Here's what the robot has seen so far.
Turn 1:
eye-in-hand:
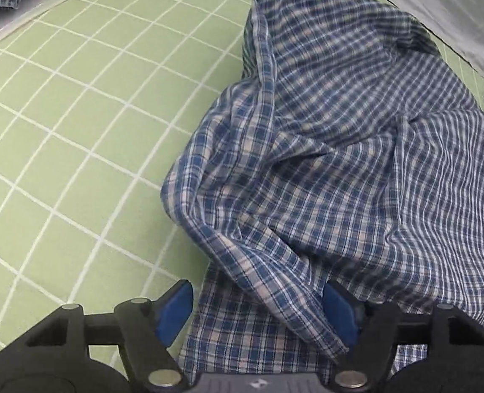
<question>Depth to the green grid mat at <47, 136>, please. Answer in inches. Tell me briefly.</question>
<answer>Around 7.5 inches.</answer>
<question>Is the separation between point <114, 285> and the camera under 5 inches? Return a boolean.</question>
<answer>false</answer>
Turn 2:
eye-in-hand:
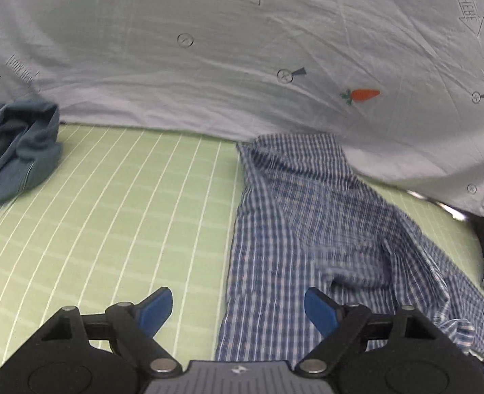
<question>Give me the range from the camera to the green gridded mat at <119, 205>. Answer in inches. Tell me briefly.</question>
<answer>Approximately 12.6 inches.</answer>
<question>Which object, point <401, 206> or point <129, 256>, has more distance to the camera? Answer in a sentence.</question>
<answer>The farther one is point <401, 206>.</answer>
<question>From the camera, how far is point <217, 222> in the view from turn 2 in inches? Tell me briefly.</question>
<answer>Around 13.1 inches.</answer>
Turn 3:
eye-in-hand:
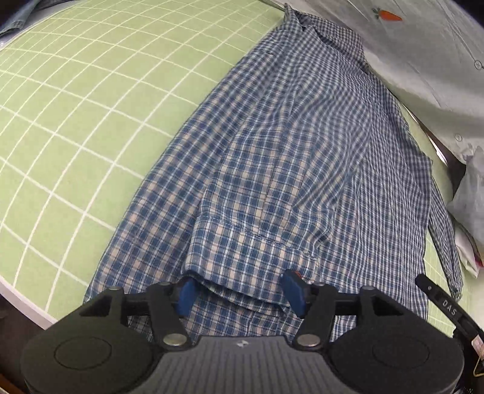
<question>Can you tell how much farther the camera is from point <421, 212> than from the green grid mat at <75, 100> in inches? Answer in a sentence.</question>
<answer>It's 6.0 inches farther away.</answer>
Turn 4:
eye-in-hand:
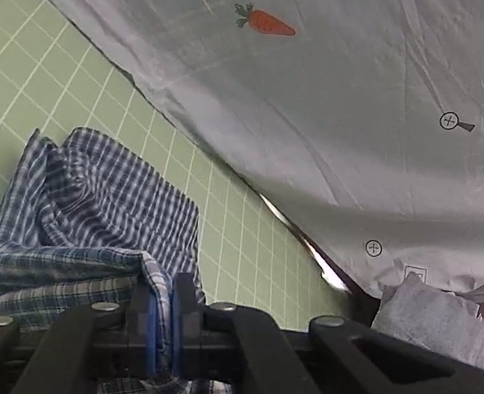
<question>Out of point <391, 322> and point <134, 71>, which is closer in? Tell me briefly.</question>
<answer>Point <134, 71>.</answer>
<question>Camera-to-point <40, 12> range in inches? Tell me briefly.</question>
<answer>About 18.1 inches.</answer>
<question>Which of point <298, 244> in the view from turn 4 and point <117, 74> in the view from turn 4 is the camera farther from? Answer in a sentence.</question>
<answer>It's point <298, 244> in the view from turn 4.</answer>
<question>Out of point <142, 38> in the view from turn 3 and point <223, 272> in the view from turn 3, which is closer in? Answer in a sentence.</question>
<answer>Point <223, 272> in the view from turn 3 is closest.</answer>
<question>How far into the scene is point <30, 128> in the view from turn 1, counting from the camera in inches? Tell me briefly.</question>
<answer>Somewhere near 7.5 inches.</answer>
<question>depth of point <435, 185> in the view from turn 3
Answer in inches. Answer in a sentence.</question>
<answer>It's 15.5 inches away.</answer>
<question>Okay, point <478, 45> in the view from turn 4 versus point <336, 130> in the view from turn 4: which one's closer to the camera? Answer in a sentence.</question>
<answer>That's point <478, 45> in the view from turn 4.</answer>
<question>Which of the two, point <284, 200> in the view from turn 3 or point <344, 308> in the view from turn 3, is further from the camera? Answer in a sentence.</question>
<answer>Point <284, 200> in the view from turn 3 is farther.</answer>
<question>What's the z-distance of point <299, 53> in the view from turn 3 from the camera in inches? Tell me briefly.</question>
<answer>10.2 inches, roughly.</answer>
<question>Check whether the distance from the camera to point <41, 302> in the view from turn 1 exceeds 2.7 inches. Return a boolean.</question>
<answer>true</answer>
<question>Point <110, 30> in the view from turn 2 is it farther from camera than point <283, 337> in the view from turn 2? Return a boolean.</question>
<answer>true</answer>
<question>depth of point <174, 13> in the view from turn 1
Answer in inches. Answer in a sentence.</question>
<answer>Its depth is about 10.4 inches.</answer>
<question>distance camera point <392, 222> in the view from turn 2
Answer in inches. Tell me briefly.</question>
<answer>Somewhere near 14.4 inches.</answer>
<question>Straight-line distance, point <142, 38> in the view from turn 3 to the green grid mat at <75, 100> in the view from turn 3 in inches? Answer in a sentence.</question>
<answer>That's roughly 5.0 inches.</answer>
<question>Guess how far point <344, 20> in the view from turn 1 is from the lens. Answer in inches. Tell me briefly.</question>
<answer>9.5 inches.</answer>
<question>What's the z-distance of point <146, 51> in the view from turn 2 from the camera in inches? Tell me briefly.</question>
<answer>Roughly 15.8 inches.</answer>
